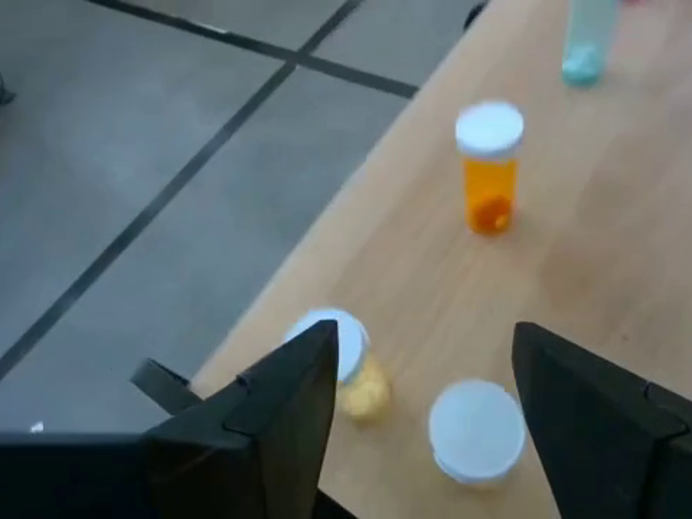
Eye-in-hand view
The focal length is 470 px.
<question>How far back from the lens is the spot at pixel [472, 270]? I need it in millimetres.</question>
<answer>~215 mm</answer>
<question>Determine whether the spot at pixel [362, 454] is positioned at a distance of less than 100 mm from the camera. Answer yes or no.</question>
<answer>no</answer>
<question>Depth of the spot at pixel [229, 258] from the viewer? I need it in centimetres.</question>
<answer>~153.5 cm</answer>
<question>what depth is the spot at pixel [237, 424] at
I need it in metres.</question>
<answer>~0.062 m</answer>
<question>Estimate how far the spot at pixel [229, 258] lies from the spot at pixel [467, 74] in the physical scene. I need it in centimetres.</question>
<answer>~133.3 cm</answer>
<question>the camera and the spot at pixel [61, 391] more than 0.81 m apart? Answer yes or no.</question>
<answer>yes</answer>
